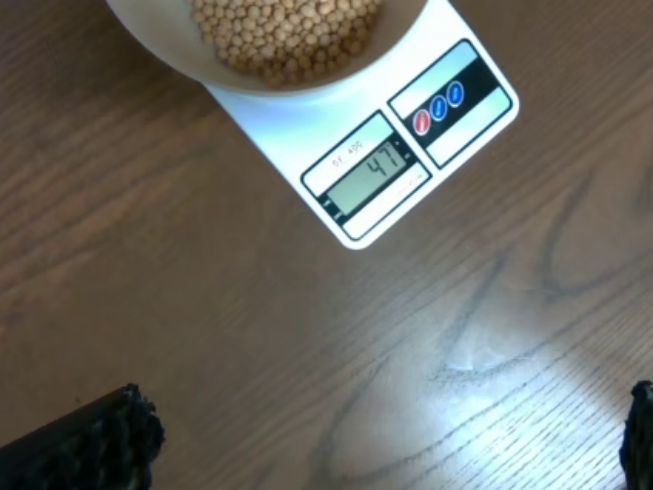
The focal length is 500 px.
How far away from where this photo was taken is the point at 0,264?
34.4cm

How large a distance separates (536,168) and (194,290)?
0.805 ft

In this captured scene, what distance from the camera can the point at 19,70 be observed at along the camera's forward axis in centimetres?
34.0

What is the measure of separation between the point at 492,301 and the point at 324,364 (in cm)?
12.3

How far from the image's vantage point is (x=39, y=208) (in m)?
0.342

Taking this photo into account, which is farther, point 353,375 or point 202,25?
point 353,375

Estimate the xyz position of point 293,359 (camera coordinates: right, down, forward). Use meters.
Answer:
(-0.021, 0.077, 0.342)

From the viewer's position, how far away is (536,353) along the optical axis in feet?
1.106

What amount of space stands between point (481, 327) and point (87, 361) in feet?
0.857

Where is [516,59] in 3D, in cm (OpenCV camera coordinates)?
(13.1, -12.8, 33.0)

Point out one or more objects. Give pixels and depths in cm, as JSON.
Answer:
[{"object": "display", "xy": [367, 170], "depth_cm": 31.9}, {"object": "counter", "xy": [516, 353], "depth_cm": 33.8}, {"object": "scale", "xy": [284, 144], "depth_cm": 31.6}]

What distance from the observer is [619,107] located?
32.9cm

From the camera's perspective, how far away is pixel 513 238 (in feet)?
1.098

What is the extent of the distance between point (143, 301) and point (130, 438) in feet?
0.849

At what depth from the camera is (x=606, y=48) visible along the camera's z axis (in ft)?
1.077

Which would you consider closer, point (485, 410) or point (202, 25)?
point (202, 25)

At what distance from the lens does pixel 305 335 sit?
1.118 ft
